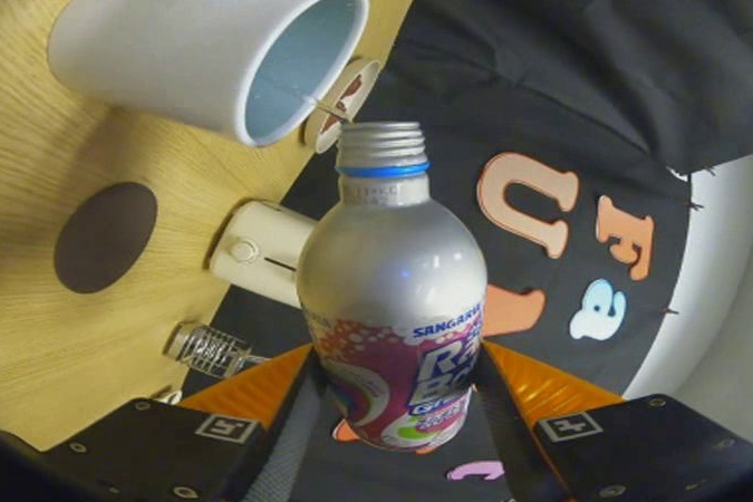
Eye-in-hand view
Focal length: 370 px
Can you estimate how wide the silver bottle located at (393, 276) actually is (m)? roughly 0.059 metres
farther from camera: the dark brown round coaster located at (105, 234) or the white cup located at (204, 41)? I'd go with the dark brown round coaster.
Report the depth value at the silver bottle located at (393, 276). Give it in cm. The depth is 9.8 centimetres.
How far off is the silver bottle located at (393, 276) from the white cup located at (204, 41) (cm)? Around 9.1 centimetres.
